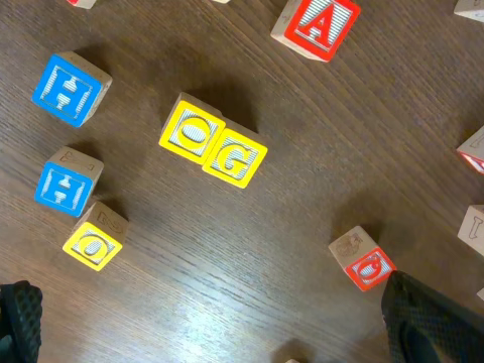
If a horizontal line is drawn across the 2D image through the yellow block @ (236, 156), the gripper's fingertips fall below it.
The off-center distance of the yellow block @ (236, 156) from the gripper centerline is 0.02 m to the right.
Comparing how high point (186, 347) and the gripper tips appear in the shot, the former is lower.
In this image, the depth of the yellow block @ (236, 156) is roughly 0.20 m.
